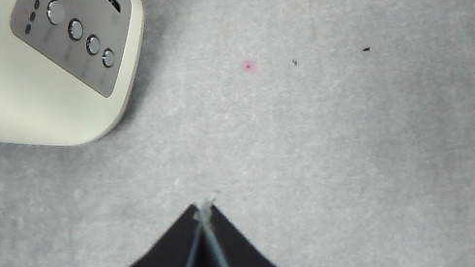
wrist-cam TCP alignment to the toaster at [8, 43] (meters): 0.10 to the left / 0.03 up
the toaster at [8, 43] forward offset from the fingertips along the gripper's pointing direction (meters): 0.11
